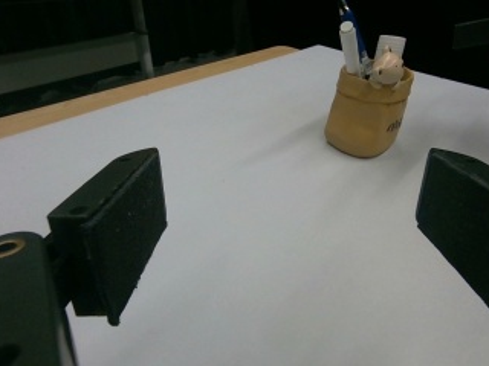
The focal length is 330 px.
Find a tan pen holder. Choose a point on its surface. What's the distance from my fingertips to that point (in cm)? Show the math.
Where the fingertips would meet: at (281, 169), depth ≈ 10.8 cm
Tan pen holder: at (367, 107), depth ≈ 31.3 cm
Forward = object depth - fingertip depth = 31.3 - 10.8 = 20.5 cm
Right of the fingertips ≈ 9.0 cm
Down from the fingertips ≈ -6.7 cm
Total distance = sqrt(forward^2 + right^2 + down^2) = sqrt(20.5^2 + 9.0^2 + (-6.7)^2) = 23.4 cm
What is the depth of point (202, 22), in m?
2.454
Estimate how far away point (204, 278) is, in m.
0.216
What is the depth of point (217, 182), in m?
0.300
